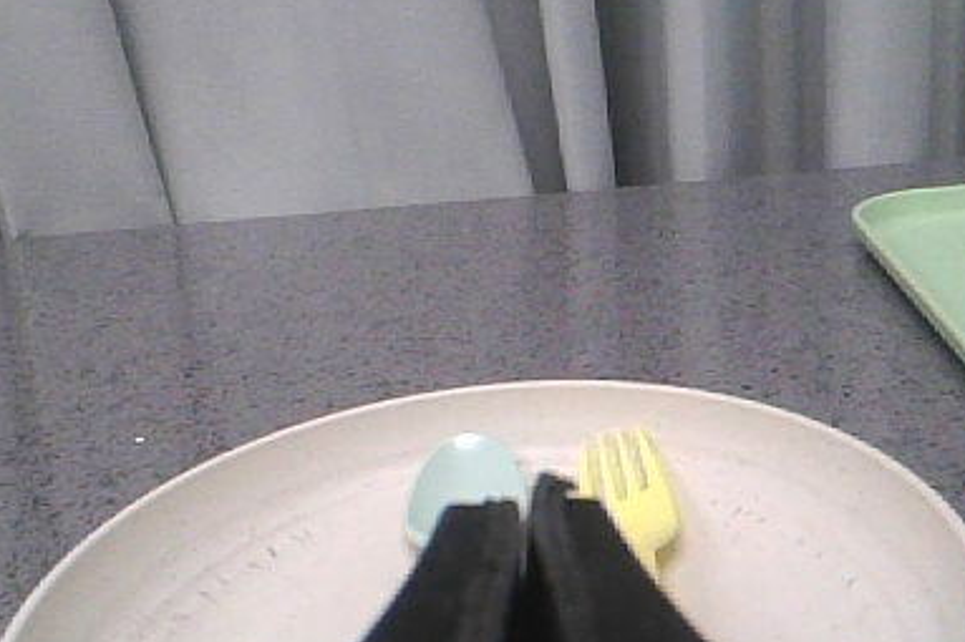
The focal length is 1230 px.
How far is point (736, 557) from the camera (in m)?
0.30
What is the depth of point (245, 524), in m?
0.32
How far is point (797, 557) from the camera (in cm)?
29.4
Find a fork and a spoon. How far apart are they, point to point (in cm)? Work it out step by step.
Fork: at (623, 474), depth ≈ 32.8 cm
Spoon: at (472, 469), depth ≈ 33.3 cm
Offset in the image plane ≈ 4.0 cm
Depth offset = 33.3 − 32.8 = 0.5 cm
Straight-line distance = √(offset in the image plane² + depth offset²) = √(4.0² + 0.5²) = 4.0 cm
